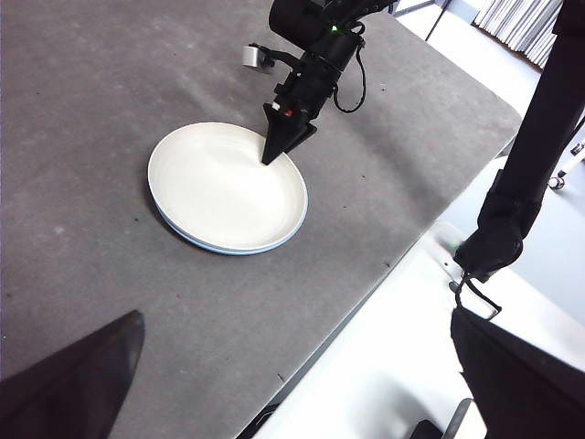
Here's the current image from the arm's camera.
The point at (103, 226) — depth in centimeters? 47.5 cm
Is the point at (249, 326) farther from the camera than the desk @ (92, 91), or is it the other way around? the desk @ (92, 91)
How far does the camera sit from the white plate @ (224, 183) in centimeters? 55.8 cm
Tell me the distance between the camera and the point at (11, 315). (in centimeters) 39.3 cm
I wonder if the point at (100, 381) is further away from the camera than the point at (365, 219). no
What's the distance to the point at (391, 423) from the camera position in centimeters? 44.7 cm
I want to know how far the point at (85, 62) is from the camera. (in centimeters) 62.0 cm
